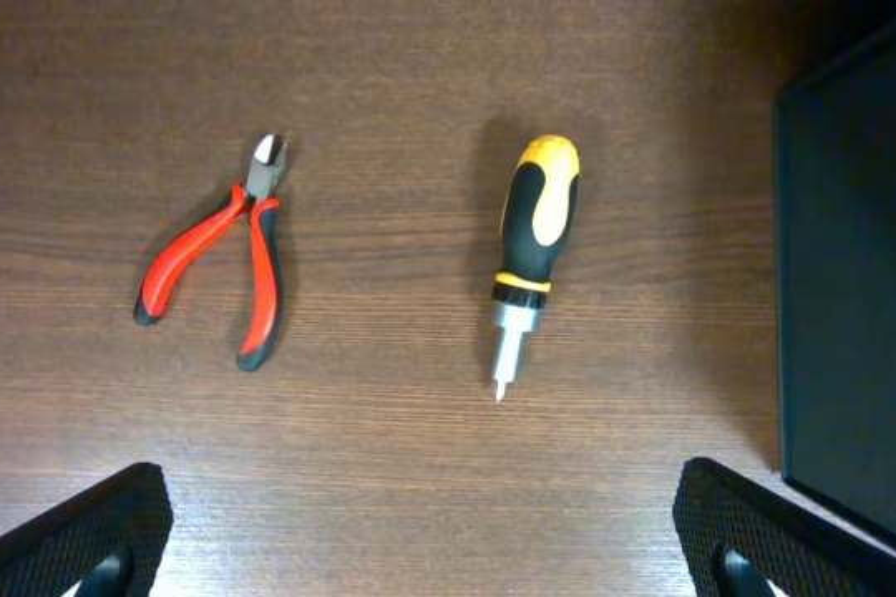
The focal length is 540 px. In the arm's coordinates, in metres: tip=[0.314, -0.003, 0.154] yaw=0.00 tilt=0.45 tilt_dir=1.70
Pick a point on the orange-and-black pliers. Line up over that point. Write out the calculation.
Orange-and-black pliers: at (253, 199)
Spot straight below the gripper: (444, 367)
Offset right in the picture ≈ -0.091 m
Offset up in the picture ≈ 0.078 m
Picture right, in the arm's axes = (cos(yaw), sin(yaw)) = (cos(0.00), sin(0.00)) = (1.000, 0.000)
Picture up, in the arm's axes = (-sin(yaw), cos(yaw)) = (0.000, 1.000)
Move = offset right × picture right + offset up × picture up = -0.091 × (1.000, 0.000) + 0.078 × (0.000, 1.000) = (-0.091, 0.078) m
New position = tip + move = (0.314, -0.003) + (-0.091, 0.078) = (0.223, 0.075) m
Distance to move = √((-0.091)² + 0.078²) = 0.120 m
Lined up already (within 0.02 m)? 0.120 ≥ 0.02, so no
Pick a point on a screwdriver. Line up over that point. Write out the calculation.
Screwdriver: at (541, 199)
Spot straight below the gripper: (444, 367)
Offset right in the picture ≈ 0.041 m
Offset up in the picture ≈ 0.075 m
Picture right, in the arm's axes = (cos(yaw), sin(yaw)) = (cos(0.00), sin(0.00)) = (1.000, 0.000)
Picture up, in the arm's axes = (-sin(yaw), cos(yaw)) = (0.000, 1.000)
Move = offset right × picture right + offset up × picture up = 0.041 × (1.000, 0.000) + 0.075 × (0.000, 1.000) = (0.041, 0.075) m
New position = tip + move = (0.314, -0.003) + (0.041, 0.075) = (0.355, 0.072) m
Distance to move = √(0.041² + 0.075²) = 0.085 m
Lined up already (within 0.02 m)? 0.085 ≥ 0.02, so no
